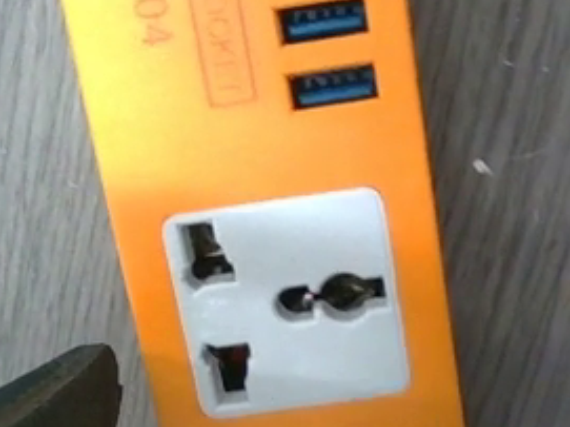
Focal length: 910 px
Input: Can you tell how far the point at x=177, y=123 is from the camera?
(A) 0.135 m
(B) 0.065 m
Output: A
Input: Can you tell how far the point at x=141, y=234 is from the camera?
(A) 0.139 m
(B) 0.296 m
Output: A
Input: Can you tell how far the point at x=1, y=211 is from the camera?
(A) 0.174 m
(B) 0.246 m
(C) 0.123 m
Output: A
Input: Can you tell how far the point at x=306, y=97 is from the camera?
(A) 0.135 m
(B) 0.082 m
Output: A
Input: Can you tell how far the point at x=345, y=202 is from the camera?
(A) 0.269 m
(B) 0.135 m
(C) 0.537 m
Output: B
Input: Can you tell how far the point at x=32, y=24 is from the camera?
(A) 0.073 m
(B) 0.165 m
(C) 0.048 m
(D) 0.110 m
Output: B
